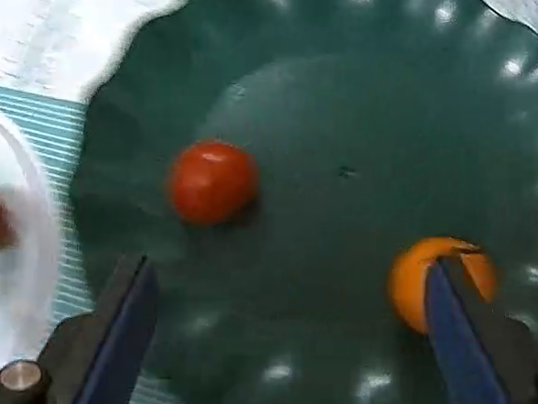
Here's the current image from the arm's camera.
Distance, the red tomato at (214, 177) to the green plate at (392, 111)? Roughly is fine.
10 cm
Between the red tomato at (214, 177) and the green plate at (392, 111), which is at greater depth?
The green plate
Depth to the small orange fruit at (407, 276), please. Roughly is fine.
20 cm
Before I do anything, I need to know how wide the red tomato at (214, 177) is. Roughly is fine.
4 cm
